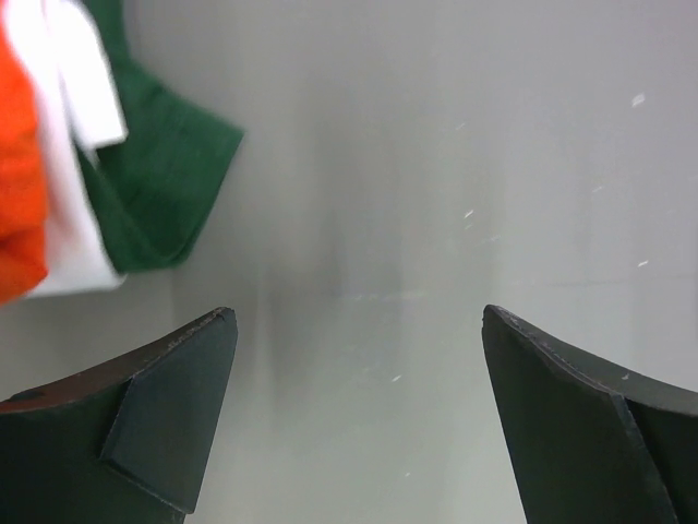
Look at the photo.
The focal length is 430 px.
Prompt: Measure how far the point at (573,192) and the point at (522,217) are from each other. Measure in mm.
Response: roughly 42 millimeters

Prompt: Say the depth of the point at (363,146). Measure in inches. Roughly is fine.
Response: That's 8 inches.

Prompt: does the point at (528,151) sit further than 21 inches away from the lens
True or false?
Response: false

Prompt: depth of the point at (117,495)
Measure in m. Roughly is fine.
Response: Somewhere near 0.08 meters.

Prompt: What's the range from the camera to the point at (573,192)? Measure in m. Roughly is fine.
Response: That's 0.25 meters.

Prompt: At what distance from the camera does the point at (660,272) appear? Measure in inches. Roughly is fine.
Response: The point at (660,272) sits about 11 inches away.

